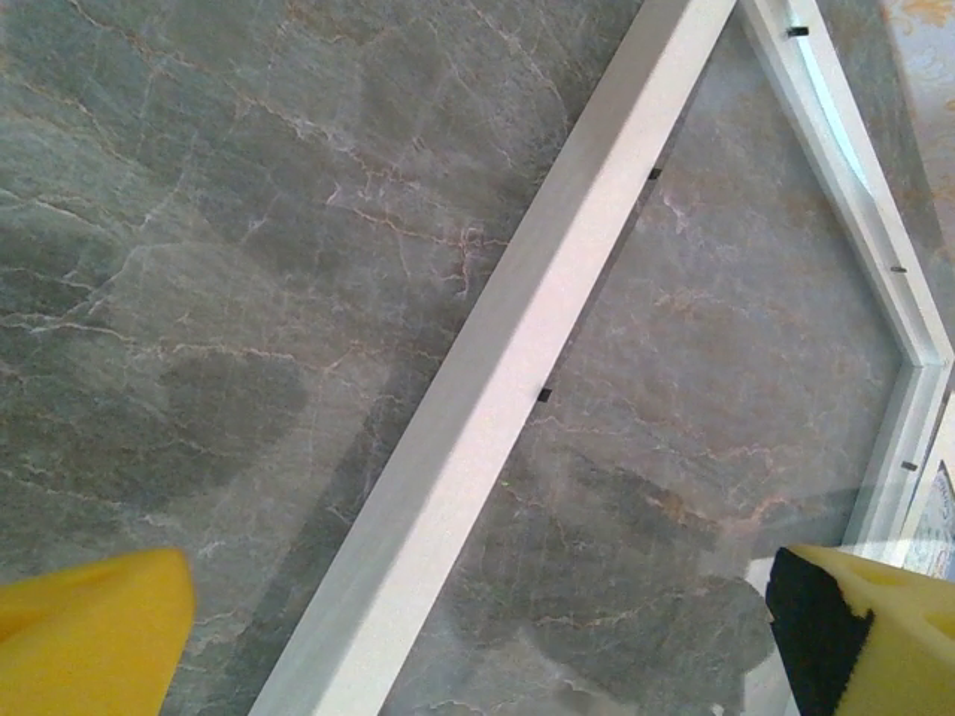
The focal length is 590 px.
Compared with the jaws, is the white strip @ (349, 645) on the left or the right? left
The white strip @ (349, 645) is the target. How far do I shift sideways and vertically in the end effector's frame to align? left by 0.031 m, down by 0.054 m
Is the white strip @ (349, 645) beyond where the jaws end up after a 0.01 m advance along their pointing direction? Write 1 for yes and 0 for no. 1
